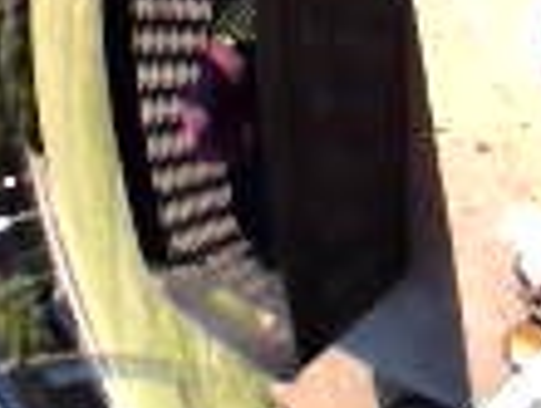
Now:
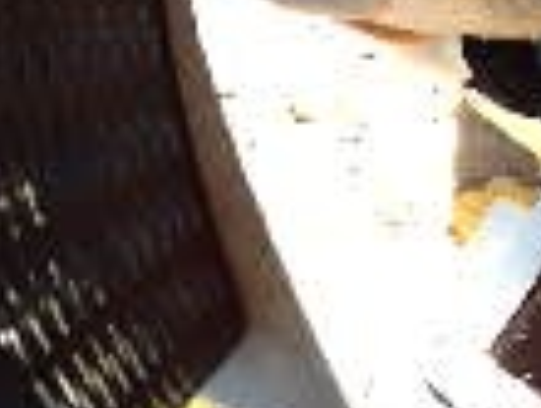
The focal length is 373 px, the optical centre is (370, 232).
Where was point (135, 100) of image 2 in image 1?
[391, 124]
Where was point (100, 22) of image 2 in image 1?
[383, 78]
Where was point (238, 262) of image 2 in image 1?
[417, 228]
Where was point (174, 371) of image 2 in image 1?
[374, 285]
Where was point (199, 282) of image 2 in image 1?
[396, 235]
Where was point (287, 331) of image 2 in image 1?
[438, 276]
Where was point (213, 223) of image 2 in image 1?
[408, 202]
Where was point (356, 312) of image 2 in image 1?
[492, 260]
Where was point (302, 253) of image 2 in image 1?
[467, 223]
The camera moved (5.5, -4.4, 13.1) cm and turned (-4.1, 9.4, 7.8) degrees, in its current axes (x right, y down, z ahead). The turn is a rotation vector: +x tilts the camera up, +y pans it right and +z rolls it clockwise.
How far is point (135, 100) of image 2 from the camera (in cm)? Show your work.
Same point in image 1: (391, 124)
Lens distortion: too large to triangulate
Depth by eye ≈ 13.1 cm
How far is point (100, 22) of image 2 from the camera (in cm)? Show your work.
Same point in image 1: (383, 78)
Lens distortion: too large to triangulate
Depth by eye ≈ 10.9 cm
